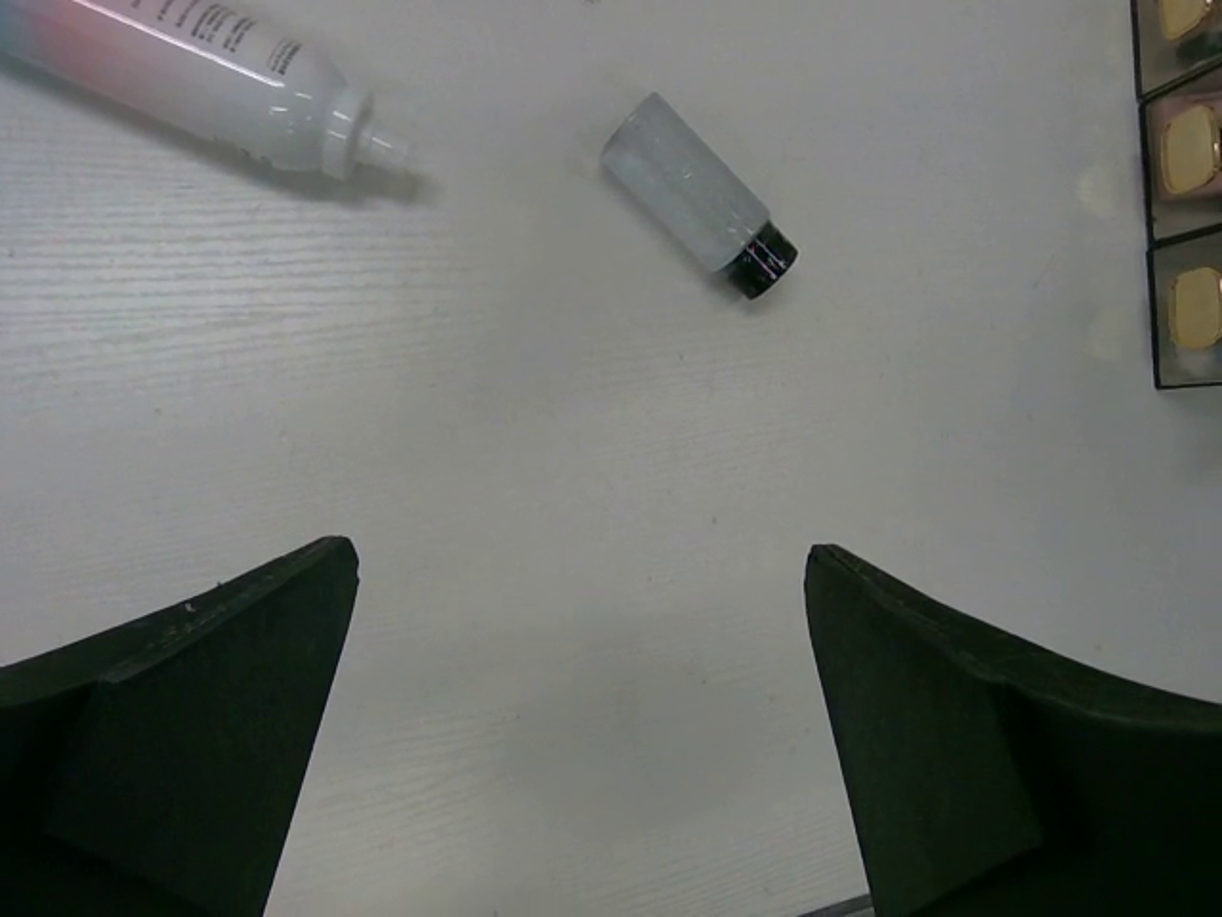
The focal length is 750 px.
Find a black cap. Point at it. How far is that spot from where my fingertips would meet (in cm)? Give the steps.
Where the fingertips would meet: pixel (576, 555), depth ≈ 14.9 cm
Black cap: pixel (760, 262), depth ≈ 31.4 cm
Ahead = object depth - fingertip depth = 31.4 - 14.9 = 16.5 cm
Right of the fingertips ≈ 7.2 cm
Down from the fingertips ≈ -10.4 cm
Straight-line distance = sqrt(ahead^2 + right^2 + down^2) = sqrt(16.5^2 + 7.2^2 + (-10.4)^2) = 20.8 cm
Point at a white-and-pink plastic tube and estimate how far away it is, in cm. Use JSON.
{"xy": [193, 65], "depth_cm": 24.5}
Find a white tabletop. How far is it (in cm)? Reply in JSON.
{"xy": [575, 423], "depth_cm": 32.2}
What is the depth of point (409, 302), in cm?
30.3
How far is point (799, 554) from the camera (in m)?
0.350
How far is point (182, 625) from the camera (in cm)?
9.7
